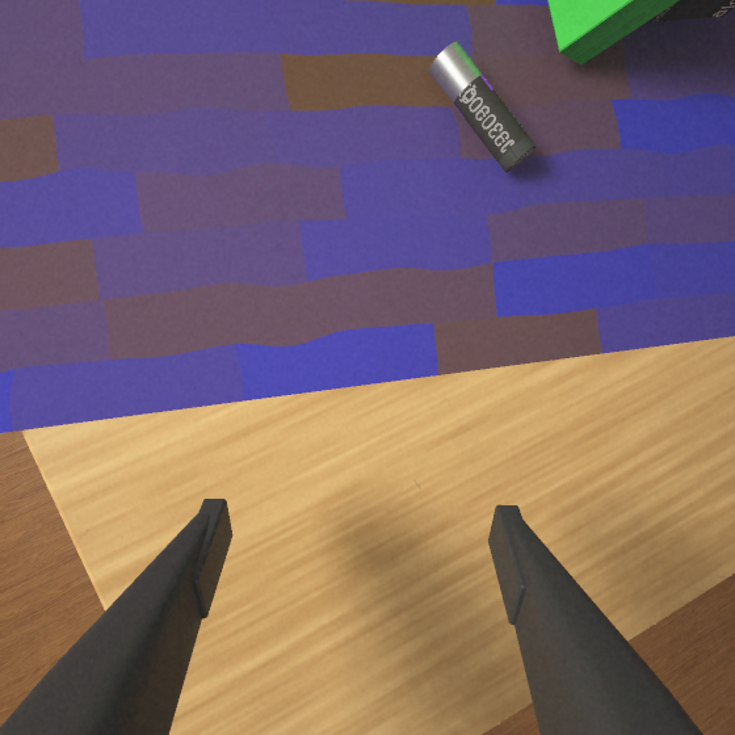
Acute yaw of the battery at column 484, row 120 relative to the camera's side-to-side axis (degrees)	51
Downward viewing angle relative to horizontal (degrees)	80
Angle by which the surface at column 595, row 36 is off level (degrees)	90
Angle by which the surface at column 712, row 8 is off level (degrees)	90
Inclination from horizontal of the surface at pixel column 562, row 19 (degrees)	60
